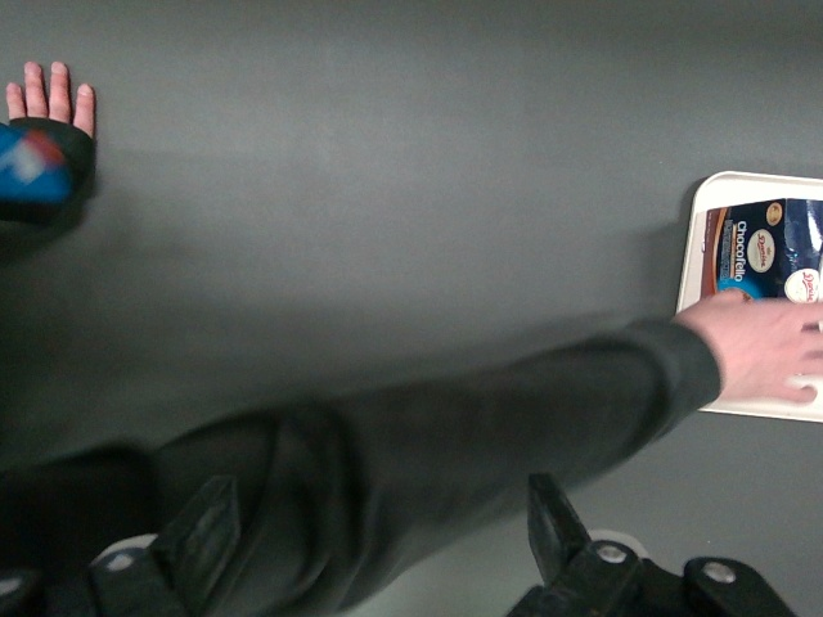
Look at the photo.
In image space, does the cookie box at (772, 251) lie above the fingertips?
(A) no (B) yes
B
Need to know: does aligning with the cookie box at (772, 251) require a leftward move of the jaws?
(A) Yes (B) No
B
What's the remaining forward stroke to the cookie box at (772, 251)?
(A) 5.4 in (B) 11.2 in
B
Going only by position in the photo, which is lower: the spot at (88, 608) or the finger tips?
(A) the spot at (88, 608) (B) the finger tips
A
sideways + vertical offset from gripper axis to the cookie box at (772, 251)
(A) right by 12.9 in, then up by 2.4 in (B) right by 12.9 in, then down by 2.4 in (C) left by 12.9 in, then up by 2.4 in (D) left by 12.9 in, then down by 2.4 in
A
